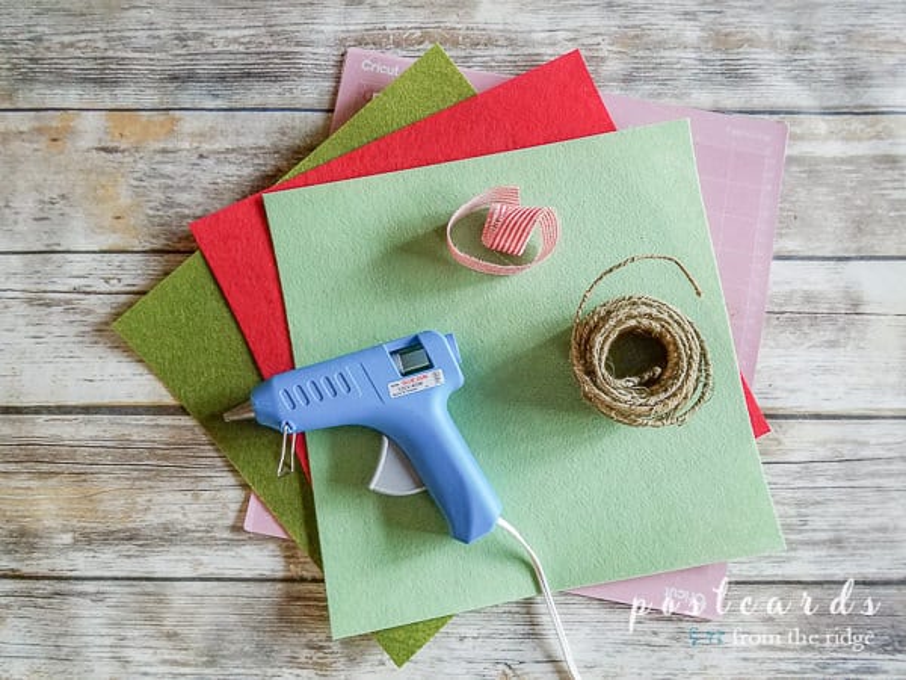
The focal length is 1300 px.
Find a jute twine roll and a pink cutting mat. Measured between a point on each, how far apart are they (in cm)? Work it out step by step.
Jute twine roll: pixel (656, 381), depth ≈ 84.3 cm
Pink cutting mat: pixel (734, 242), depth ≈ 89.4 cm
Offset in the image plane ≈ 11.3 cm
Depth offset = 89.4 − 84.3 = 5.1 cm
Distance = √(offset in the image plane² + depth offset²) = √(11.3² + 5.1²) = 12.4 cm
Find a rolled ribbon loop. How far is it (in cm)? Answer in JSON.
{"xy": [506, 230], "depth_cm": 85.5}
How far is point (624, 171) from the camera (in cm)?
87.7
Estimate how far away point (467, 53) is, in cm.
90.6
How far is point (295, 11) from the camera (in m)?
0.904
